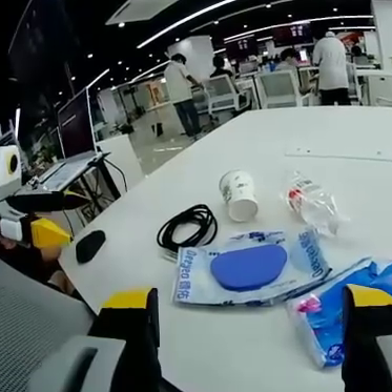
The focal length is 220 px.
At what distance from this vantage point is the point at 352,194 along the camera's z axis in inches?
13.01

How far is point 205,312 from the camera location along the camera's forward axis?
0.259m

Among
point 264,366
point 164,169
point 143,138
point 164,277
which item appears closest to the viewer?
point 264,366

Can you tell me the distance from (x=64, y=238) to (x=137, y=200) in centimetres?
43.8

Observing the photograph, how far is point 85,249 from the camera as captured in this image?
0.474 metres

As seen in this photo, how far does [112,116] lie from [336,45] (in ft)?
16.885

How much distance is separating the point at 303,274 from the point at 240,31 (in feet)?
19.903

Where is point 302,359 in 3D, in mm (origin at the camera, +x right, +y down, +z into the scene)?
(95, 167, 161)

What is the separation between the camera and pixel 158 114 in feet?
15.954

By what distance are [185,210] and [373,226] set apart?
0.348m

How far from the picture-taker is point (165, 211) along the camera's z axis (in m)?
0.517

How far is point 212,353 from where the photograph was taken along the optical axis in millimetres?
206

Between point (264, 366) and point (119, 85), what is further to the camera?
point (119, 85)

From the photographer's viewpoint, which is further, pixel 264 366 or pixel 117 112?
pixel 117 112

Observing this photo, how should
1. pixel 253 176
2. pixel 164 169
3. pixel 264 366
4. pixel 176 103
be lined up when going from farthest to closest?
pixel 176 103, pixel 164 169, pixel 253 176, pixel 264 366

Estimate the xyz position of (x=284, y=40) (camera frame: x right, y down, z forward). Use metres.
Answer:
(1.101, -2.220, 2.392)

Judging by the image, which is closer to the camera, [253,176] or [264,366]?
[264,366]

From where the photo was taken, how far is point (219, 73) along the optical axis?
2.829 m

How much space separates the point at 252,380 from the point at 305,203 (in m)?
0.258

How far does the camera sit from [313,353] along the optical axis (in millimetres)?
156

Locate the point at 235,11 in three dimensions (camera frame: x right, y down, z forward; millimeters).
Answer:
(618, -4295, 3793)

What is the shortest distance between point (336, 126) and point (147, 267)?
0.717m

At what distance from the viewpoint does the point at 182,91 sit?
324.3cm
